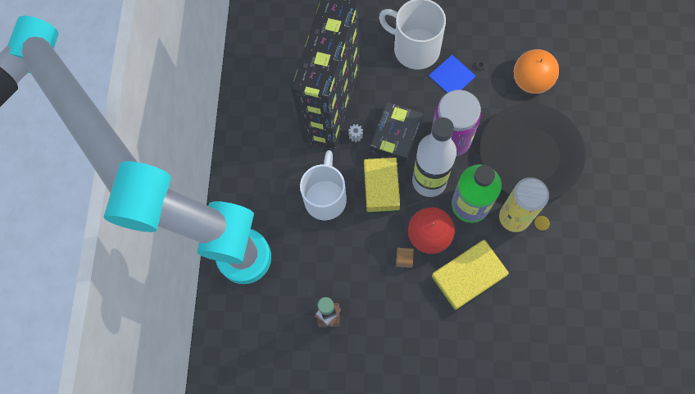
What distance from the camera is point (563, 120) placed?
120.7 cm

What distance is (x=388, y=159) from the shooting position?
3.864 feet

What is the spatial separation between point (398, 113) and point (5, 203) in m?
1.489

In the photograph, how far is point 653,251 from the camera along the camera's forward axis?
3.781 ft

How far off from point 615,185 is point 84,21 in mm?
1853

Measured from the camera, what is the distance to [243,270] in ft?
3.700

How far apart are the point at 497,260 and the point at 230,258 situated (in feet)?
1.423

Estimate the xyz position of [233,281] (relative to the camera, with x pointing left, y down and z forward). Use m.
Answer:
(0.191, 0.141, 1.158)

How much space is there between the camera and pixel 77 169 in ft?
7.133

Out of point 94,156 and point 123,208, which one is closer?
point 123,208

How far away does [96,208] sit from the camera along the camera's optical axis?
1.022m

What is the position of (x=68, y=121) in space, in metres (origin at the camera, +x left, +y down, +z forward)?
(0.402, -0.109, 1.000)

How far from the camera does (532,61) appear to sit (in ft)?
3.898

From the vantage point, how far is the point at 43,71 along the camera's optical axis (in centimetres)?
107.9

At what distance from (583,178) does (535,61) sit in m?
0.218

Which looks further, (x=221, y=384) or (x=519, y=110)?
(x=519, y=110)

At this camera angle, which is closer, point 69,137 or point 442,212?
point 442,212

